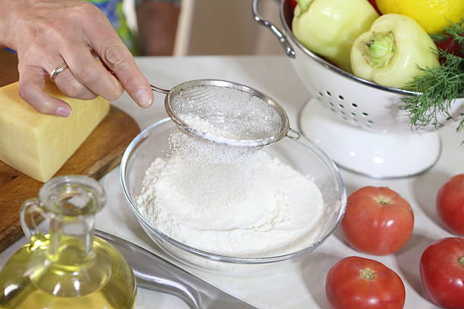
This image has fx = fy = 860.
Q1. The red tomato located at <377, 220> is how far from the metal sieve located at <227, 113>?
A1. Just about 17.9 centimeters.

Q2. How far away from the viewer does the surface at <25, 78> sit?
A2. Estimated at 77.5 centimeters.

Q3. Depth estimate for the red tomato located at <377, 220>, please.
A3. 77.2 centimeters.

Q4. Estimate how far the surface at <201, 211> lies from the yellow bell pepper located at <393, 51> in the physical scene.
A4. I'd say 22.7 centimeters.

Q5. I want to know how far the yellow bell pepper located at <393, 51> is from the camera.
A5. About 78.5 centimeters.

